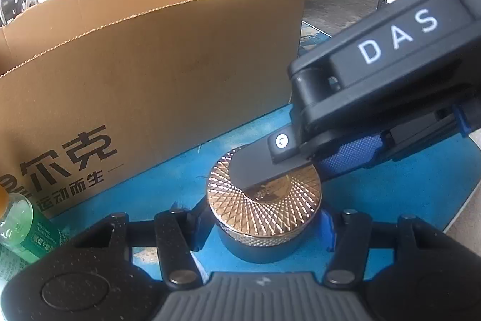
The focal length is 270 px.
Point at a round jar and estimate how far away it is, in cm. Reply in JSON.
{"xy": [264, 207], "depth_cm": 11.6}
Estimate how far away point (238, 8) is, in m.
0.149
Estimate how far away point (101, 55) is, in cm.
11.5
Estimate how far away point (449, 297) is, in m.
0.043
